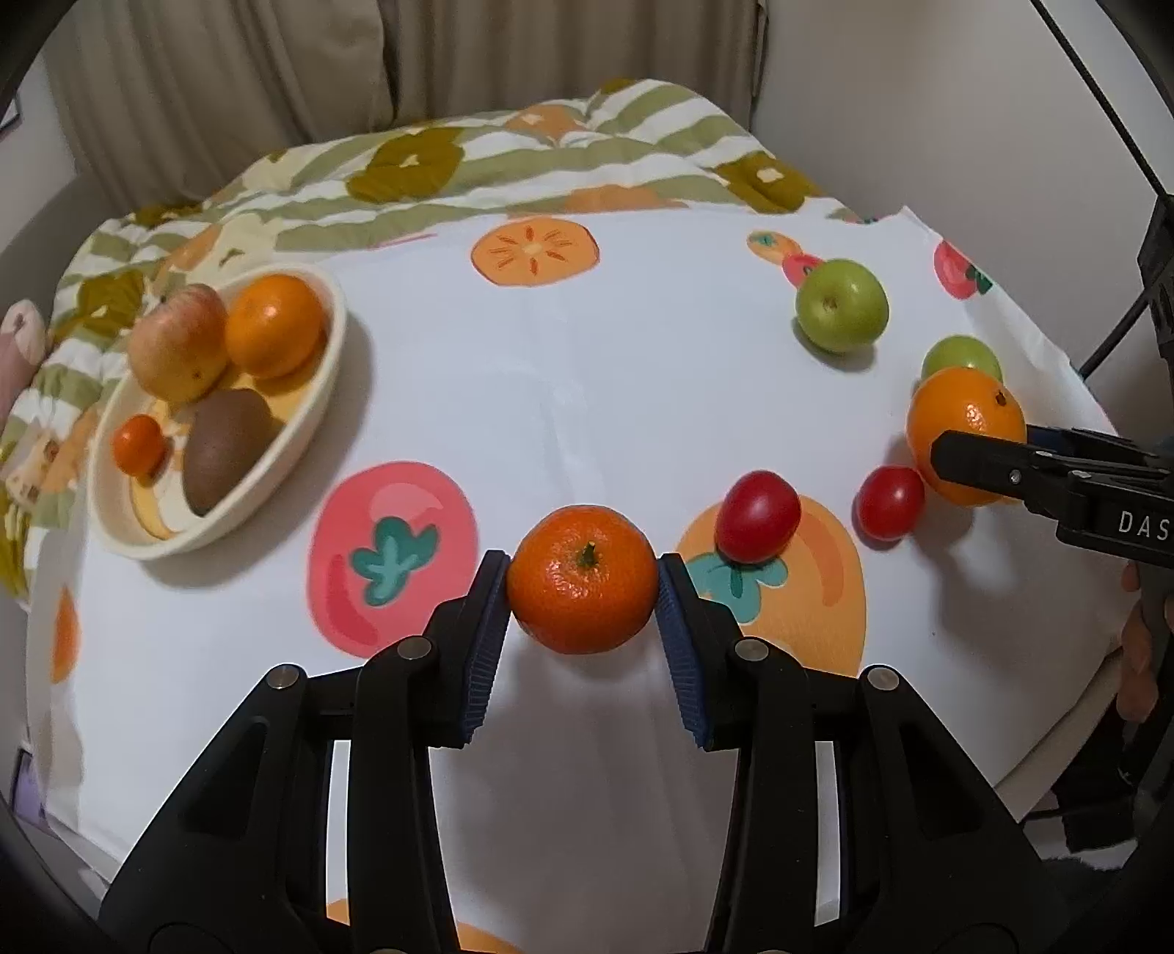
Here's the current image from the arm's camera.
Which way does the cream bowl at (323,382) travel if it's shoved inward, toward the photo's middle, right or left?
Options: right | left
Answer:
right
Where would you grab the cream bowl at (323,382), its left or right side, to pull it out toward the nearest side edge of the image?
Options: right | left
Answer:
left
